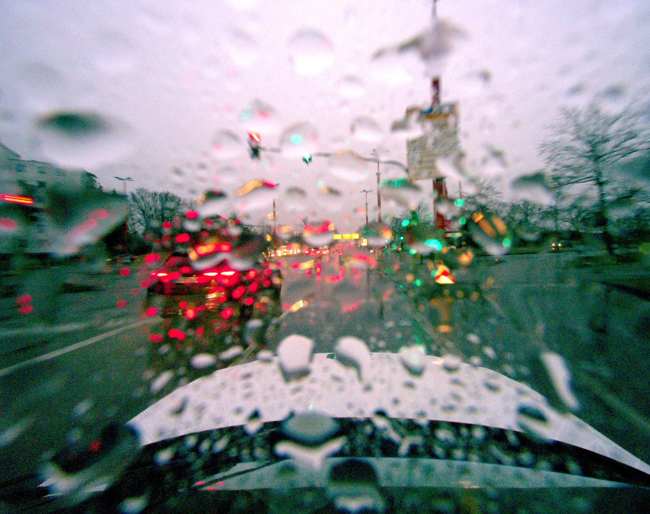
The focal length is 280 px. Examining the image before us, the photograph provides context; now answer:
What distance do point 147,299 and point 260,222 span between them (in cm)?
4111

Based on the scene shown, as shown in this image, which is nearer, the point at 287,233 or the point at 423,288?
the point at 423,288

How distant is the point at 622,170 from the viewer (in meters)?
23.6

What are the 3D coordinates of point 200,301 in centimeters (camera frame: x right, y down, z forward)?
(-212, 74, 508)

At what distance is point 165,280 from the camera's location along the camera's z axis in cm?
513

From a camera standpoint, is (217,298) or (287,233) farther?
(287,233)

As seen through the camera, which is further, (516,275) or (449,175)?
(449,175)

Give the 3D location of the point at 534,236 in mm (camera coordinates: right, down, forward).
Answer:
(56968, -5475, 72493)

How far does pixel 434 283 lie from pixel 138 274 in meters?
9.93

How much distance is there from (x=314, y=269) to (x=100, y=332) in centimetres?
2727

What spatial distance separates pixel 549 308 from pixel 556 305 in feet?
2.69

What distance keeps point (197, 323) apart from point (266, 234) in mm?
41364

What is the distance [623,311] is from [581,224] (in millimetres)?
18663

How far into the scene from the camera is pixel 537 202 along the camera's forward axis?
141 feet

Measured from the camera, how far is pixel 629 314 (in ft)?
18.5

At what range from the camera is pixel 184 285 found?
17.0 ft

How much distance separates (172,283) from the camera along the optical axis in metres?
5.06

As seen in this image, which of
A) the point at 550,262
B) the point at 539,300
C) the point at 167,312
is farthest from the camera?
the point at 550,262

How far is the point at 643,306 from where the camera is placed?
6230mm

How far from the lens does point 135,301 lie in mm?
5088

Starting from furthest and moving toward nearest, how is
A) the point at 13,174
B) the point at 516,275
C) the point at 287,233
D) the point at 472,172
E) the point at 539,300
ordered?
the point at 13,174 → the point at 287,233 → the point at 472,172 → the point at 516,275 → the point at 539,300

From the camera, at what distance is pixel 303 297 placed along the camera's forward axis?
8989mm

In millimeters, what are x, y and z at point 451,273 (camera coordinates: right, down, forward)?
(4210, 538, 9113)
